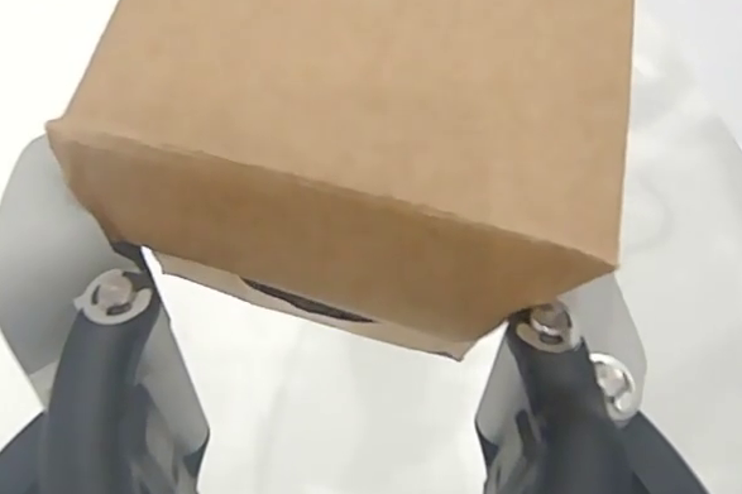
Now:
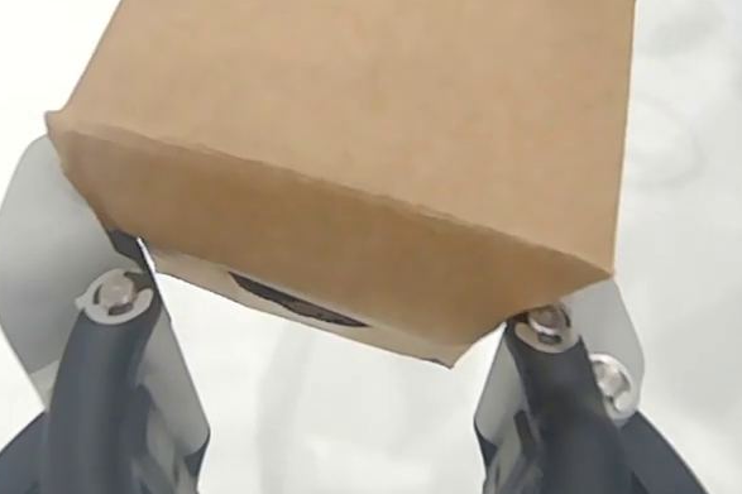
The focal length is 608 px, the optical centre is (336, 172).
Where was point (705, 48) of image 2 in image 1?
[681, 114]
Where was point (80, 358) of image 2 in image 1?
on the gripper
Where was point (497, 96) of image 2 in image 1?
moved
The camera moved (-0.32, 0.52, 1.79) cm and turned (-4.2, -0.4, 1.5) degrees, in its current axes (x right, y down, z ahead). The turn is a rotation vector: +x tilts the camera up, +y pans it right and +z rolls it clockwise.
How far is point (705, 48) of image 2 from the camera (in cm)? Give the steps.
Same point in image 1: (681, 114)
Lens distortion: too large to triangulate
Estimated depth ≈ 41.8 cm
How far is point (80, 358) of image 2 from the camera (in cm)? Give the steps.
Same point in image 1: it moves with the camera, so can't triangulate
Estimated depth ≈ 7.8 cm
